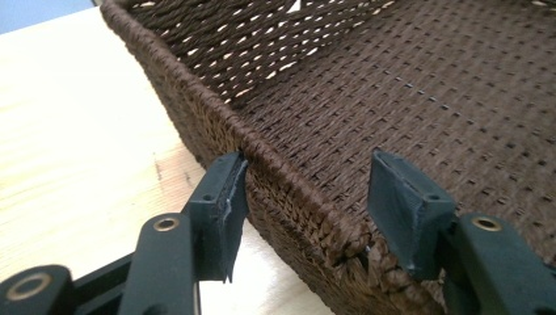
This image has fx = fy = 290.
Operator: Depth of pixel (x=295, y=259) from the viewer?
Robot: 163 millimetres
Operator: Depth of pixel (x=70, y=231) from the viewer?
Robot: 211 millimetres
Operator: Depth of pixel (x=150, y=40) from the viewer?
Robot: 146 millimetres
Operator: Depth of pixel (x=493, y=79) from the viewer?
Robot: 250 millimetres
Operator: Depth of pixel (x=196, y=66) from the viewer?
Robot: 215 millimetres
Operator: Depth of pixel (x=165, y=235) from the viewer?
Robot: 64 millimetres
